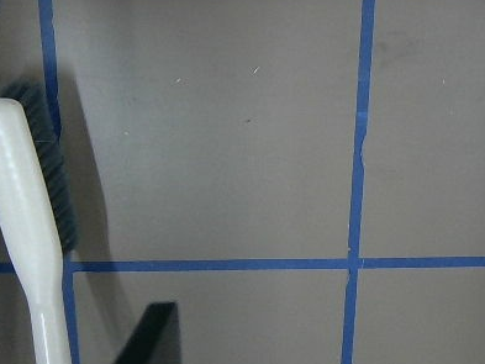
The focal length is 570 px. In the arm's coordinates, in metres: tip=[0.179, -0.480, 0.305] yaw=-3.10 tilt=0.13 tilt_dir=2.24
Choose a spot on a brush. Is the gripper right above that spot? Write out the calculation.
Brush: pixel (15, 137)
Where the gripper would land: (297, 104)
Offset right in the image: about -0.196 m
Offset up in the image: about -0.006 m
Image right, in the arm's axes = (cos(yaw), sin(yaw)) = (cos(-3.10), sin(-3.10)) = (-0.999, -0.042)
Image up, in the arm's axes = (-sin(yaw), cos(yaw)) = (0.042, -0.999)
Move = offset right * image right + offset up * image up = -0.196 * (-0.999, -0.042) + (-0.006) * (0.042, -0.999) = (0.196, 0.014) m
Target = tip + move = (0.179, -0.480) + (0.196, 0.014) = (0.375, -0.466) m
Distance to move = sqrt(0.196^2 + 0.014^2) = 0.196 m
Lined up (within 0.02 m)? 0.196 >= 0.02, so no
